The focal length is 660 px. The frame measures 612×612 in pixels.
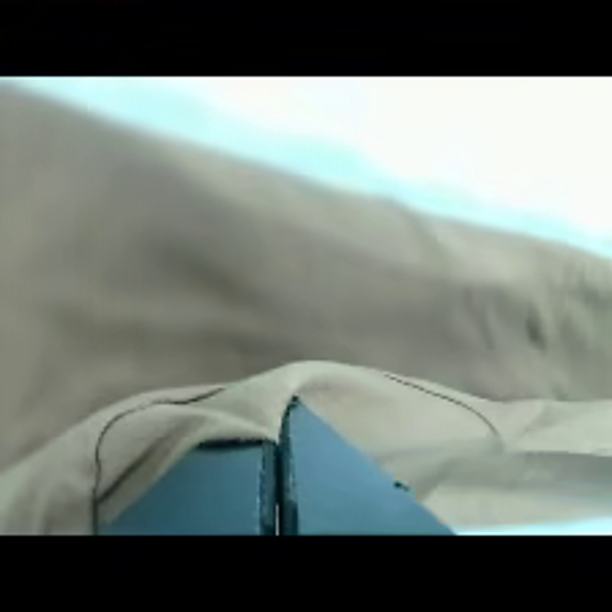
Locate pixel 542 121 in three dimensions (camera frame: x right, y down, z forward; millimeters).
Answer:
(141, -107, 359)

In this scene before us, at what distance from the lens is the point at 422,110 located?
318mm

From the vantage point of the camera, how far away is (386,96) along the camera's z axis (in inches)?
12.07

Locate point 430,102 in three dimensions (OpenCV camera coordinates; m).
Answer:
(0.071, -0.105, 0.320)

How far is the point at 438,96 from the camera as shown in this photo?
0.32 m

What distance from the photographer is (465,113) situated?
1.087 ft

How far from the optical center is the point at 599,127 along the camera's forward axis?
38.2 centimetres

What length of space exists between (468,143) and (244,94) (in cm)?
12.8

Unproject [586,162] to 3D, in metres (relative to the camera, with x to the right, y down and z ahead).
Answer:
(0.175, -0.089, 0.381)

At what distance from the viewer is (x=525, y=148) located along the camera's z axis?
1.165 ft

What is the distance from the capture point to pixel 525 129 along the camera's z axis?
0.35 meters

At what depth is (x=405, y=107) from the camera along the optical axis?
313 mm

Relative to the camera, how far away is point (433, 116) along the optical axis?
0.32m
